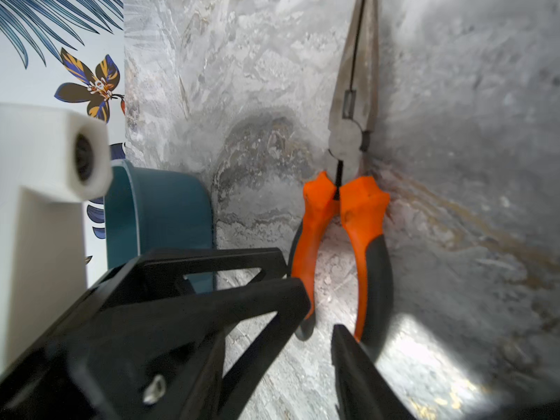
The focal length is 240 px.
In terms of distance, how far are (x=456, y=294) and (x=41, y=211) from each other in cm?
15.6

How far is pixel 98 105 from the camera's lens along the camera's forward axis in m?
0.47

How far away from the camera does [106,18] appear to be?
0.44 m

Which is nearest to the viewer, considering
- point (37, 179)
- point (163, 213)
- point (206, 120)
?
point (37, 179)

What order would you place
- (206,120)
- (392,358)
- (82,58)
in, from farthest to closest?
(82,58), (206,120), (392,358)

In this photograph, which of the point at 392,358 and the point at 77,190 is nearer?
the point at 77,190

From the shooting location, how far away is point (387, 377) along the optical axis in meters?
0.11

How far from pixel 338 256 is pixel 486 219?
0.205ft

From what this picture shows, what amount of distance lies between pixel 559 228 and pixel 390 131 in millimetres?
60

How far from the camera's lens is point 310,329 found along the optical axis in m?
0.14

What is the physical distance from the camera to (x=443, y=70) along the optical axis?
8.6cm

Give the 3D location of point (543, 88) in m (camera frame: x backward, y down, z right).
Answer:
(-0.069, -0.034, 0.079)

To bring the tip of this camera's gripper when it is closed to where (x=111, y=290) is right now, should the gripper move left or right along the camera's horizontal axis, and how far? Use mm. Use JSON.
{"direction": "left", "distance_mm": 69}

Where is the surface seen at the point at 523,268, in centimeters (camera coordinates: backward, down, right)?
(-7.5, 1.7, 7.8)

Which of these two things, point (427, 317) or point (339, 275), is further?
point (339, 275)

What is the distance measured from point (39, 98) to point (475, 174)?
0.63m

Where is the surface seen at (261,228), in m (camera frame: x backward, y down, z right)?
(-0.171, 0.012, -0.014)

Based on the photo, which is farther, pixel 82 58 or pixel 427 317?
pixel 82 58

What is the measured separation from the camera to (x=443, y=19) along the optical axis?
0.279 ft

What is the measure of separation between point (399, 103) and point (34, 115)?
13.7cm

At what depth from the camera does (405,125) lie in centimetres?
9.7

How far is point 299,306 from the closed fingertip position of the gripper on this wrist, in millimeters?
14

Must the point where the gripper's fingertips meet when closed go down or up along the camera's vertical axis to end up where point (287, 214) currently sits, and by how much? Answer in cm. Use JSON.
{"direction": "up", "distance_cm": 4.6}

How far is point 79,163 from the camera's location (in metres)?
0.08

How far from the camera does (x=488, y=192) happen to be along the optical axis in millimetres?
80

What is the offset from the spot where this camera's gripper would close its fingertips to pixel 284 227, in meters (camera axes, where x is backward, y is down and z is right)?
(-0.057, -0.038, 0.002)

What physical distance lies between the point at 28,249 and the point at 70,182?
1.04 inches
